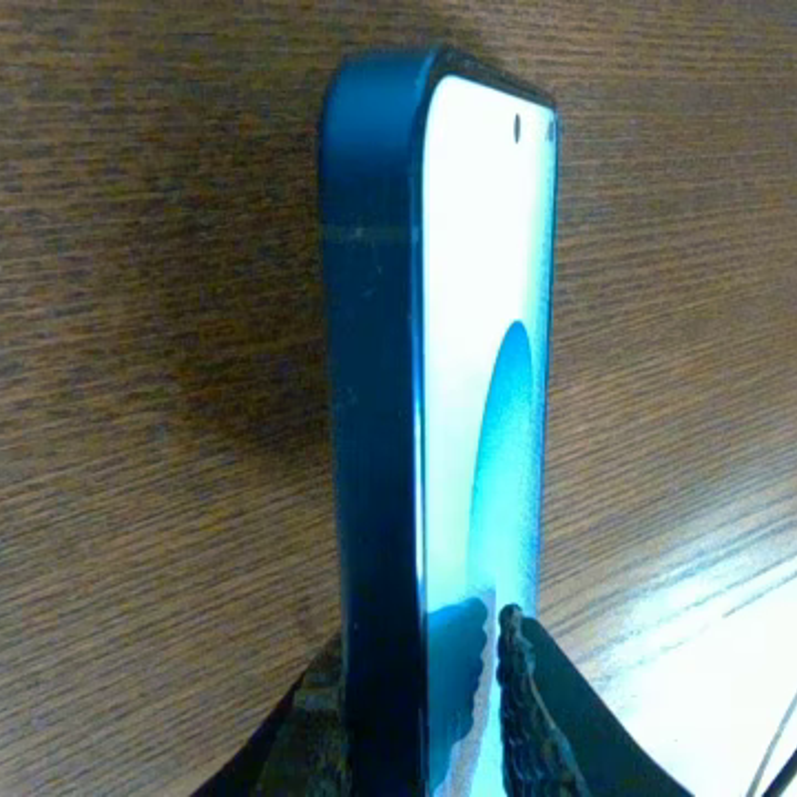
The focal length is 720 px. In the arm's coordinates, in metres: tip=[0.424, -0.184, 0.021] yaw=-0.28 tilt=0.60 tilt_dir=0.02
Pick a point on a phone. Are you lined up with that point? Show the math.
Phone: at (450, 576)
Going straight down, the gripper lands at: (341, 555)
Offset right in the image ~ -0.012 m (as if seen from straight overhead; perspective puts the point's pixel right of the landing spot)
Offset up in the image ~ 0.026 m (as if seen from straight overhead; perspective puts the point's pixel below the landing spot)
Image right, in the arm's axes = (cos(yaw), sin(yaw)) = (cos(-0.28), sin(-0.28)) = (0.961, -0.276)
Image up, in the arm's axes = (-sin(yaw), cos(yaw)) = (0.276, 0.961)
Move = offset right * image right + offset up * image up = -0.012 * (0.961, -0.276) + 0.026 * (0.276, 0.961) = (-0.004, 0.028) m
New position = tip + move = (0.424, -0.184) + (-0.004, 0.028) = (0.420, -0.156) m
Length of the move = sqrt((-0.004)**2 + 0.028**2) = 0.028 m
Lined up (within 0.02 m)? 0.028 >= 0.02, so no
